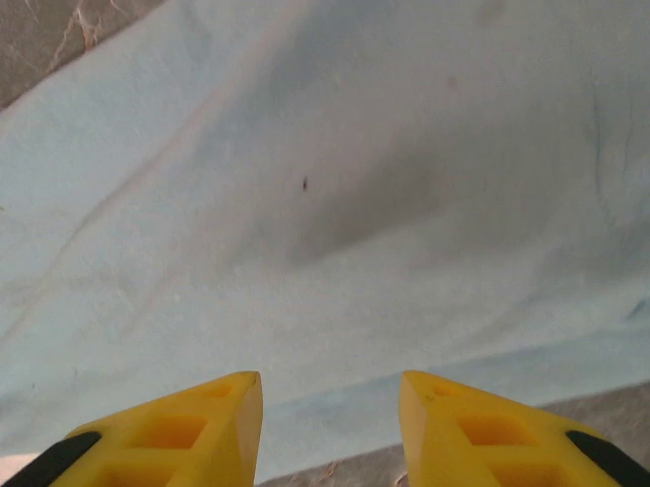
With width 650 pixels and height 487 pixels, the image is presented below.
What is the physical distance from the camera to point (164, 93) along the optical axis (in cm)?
14.3

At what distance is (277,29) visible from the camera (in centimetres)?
12.8

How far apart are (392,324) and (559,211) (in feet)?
0.22

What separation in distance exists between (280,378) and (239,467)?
0.09m

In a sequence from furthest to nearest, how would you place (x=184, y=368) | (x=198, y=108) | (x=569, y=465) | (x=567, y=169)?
(x=184, y=368), (x=198, y=108), (x=567, y=169), (x=569, y=465)

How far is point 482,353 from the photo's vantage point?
139 mm

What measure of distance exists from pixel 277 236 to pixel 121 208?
6.7 centimetres

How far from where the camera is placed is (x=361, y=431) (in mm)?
159

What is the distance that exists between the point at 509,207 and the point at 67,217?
0.17 metres

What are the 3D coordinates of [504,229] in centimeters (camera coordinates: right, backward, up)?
(5.6, -12.7, 0.3)

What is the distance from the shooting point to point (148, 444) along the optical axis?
0.07 metres

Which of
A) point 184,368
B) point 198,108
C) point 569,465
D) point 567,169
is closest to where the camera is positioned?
point 569,465

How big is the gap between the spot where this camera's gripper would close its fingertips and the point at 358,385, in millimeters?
65

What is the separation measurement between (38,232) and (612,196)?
220 mm

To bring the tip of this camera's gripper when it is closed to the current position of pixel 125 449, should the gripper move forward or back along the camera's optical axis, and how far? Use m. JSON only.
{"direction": "back", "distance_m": 0.034}

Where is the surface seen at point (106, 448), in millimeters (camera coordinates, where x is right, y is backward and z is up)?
(-34, -59, -32)

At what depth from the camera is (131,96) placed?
14.6 cm

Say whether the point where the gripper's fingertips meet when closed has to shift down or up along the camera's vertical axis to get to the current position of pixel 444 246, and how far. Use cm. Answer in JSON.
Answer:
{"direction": "up", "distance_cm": 3.3}

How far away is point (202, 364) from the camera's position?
169 mm

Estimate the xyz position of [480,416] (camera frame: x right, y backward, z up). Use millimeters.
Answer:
(27, -70, -31)

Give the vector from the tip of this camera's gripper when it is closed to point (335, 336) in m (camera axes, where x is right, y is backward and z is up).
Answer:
(0.002, -0.057, -0.001)

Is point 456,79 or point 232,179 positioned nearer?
point 456,79

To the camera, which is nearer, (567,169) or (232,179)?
(567,169)

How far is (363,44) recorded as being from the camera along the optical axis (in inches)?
4.85

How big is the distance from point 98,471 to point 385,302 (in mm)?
102

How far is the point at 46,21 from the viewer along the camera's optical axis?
0.481ft

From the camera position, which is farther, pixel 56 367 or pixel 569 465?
pixel 56 367
